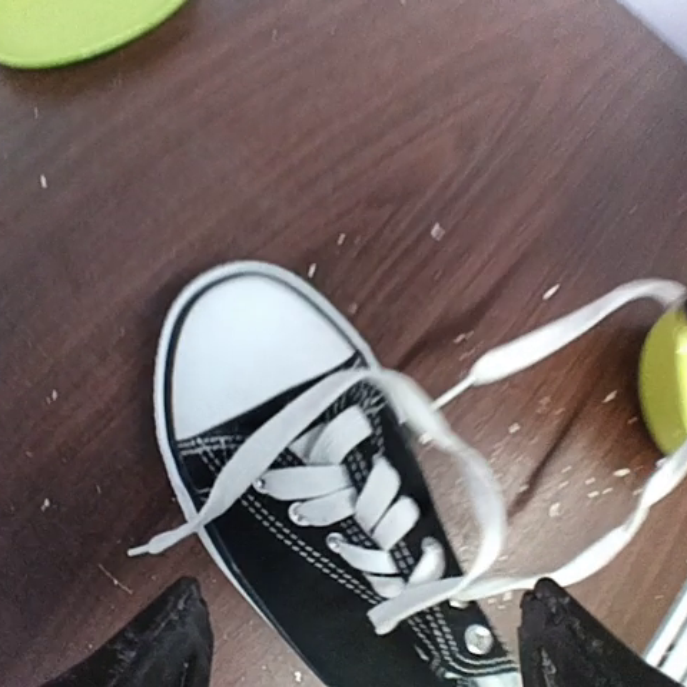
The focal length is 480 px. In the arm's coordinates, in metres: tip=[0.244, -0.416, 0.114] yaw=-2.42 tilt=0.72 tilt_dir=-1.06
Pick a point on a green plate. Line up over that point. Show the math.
Green plate: pixel (25, 35)
Spot straight below the gripper: (329, 562)
Gap right in the picture ≈ -0.207 m
Gap up in the picture ≈ 0.278 m
Picture right, in the arm's axes = (cos(yaw), sin(yaw)) = (cos(-2.42), sin(-2.42)) = (-0.751, -0.661)
Picture up, in the arm's axes = (-sin(yaw), cos(yaw)) = (0.661, -0.751)
Move = gap right · picture right + gap up · picture up = -0.207 · (-0.751, -0.661) + 0.278 · (0.661, -0.751) = (0.339, -0.072) m
New position = tip + move = (0.244, -0.416) + (0.339, -0.072) = (0.583, -0.488) m
Distance to move = √(0.339² + (-0.072)²) = 0.347 m
Lined up before moving (within 0.02 m)? 0.347 ≥ 0.02, so no
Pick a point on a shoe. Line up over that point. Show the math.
Shoe: pixel (285, 428)
Spot straight below the gripper: (329, 562)
Gap right in the picture ≈ -0.016 m
Gap up in the picture ≈ 0.045 m
Picture right, in the arm's axes = (cos(yaw), sin(yaw)) = (cos(-2.42), sin(-2.42)) = (-0.751, -0.661)
Picture up, in the arm's axes = (-sin(yaw), cos(yaw)) = (0.661, -0.751)
Move = gap right · picture right + gap up · picture up = -0.016 · (-0.751, -0.661) + 0.045 · (0.661, -0.751) = (0.042, -0.023) m
New position = tip + move = (0.244, -0.416) + (0.042, -0.023) = (0.286, -0.439) m
Distance to move = √(0.042² + (-0.023)²) = 0.048 m
Lined up before moving (within 0.02 m)? 0.048 ≥ 0.02, so no
